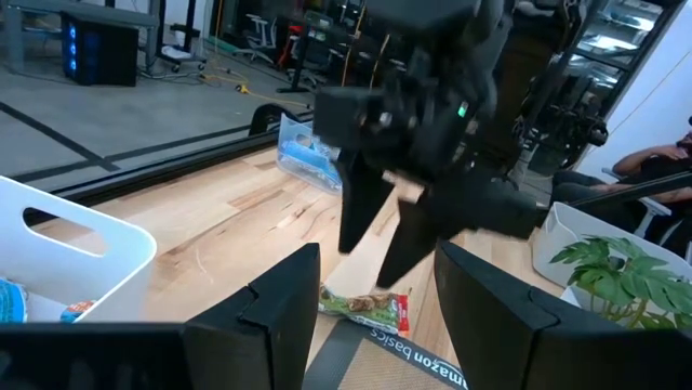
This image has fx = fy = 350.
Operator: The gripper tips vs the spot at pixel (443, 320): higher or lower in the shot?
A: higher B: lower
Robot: A
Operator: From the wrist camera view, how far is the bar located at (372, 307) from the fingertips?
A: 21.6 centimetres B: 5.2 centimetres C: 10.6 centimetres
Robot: A
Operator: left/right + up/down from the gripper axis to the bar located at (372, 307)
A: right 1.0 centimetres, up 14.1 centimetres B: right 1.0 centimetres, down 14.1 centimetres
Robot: B
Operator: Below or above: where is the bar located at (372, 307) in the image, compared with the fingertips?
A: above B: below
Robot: B
